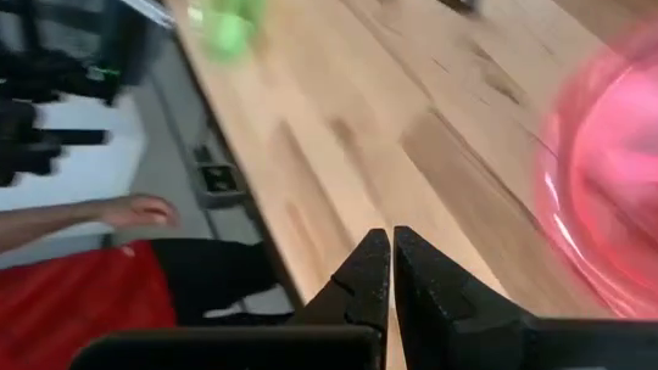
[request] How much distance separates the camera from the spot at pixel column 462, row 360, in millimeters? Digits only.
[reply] 53
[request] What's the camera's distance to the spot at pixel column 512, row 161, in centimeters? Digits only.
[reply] 23.4
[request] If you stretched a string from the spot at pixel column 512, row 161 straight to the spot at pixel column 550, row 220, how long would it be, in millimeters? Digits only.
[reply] 41
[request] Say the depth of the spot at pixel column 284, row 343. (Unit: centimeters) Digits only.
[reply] 3.5
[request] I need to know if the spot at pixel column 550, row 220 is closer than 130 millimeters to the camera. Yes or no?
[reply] no
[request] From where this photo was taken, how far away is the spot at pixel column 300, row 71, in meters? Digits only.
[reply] 0.381
